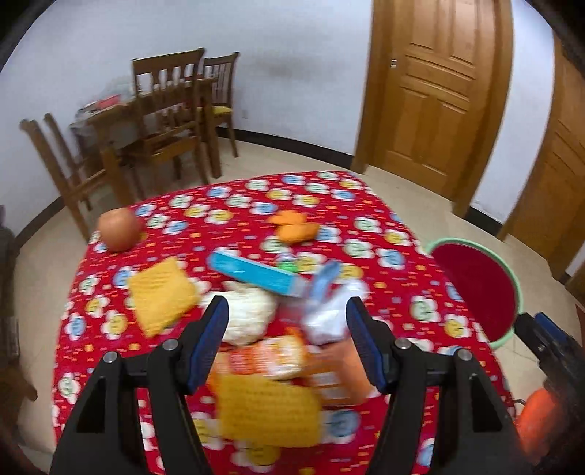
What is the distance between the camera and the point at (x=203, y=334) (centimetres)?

8

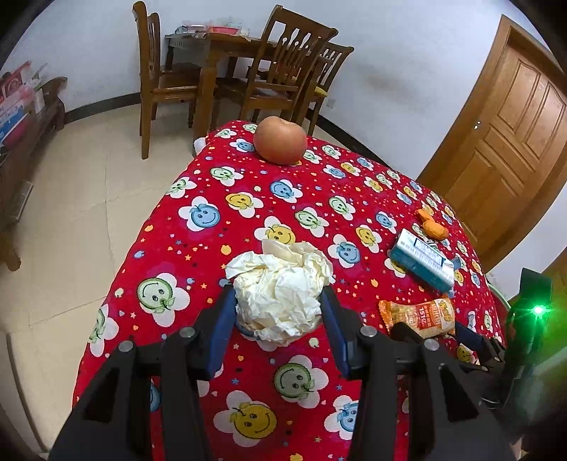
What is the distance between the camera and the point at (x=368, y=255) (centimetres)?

22

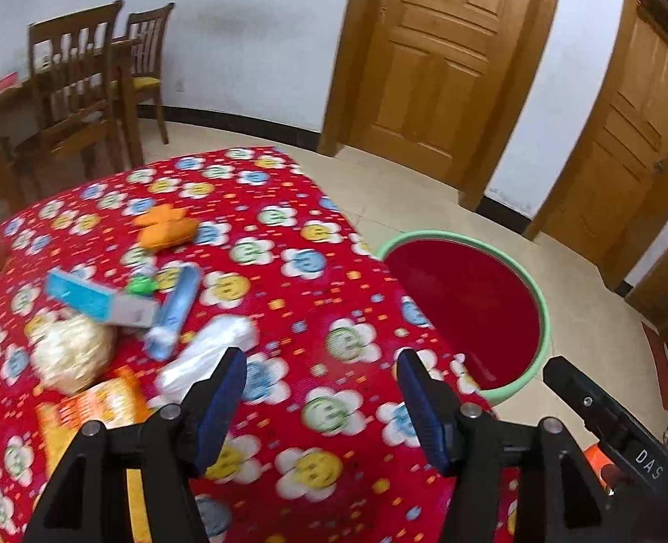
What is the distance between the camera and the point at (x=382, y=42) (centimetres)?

129

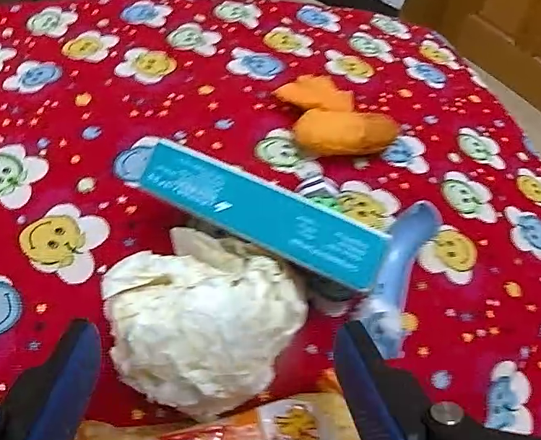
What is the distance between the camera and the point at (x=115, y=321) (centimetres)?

12

